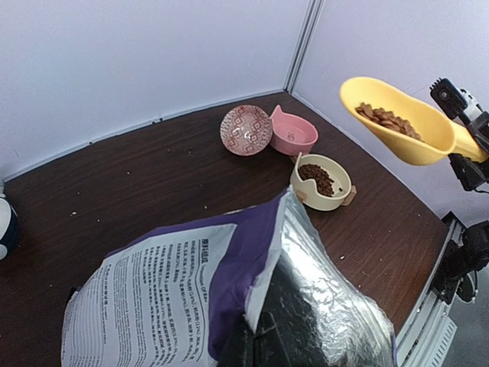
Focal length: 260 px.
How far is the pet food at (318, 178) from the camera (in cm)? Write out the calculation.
True size ≈ 8.6 cm
Edges: (302, 165), (332, 190)
Size in pixels = √((332 − 302)² + (190 − 165)²) = 39 px
Depth = focal length × true size / size in pixels = 260 × 8.6 / 39 = 57.3 cm
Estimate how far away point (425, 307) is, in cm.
40.4
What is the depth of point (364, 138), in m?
0.775
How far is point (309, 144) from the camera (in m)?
0.577
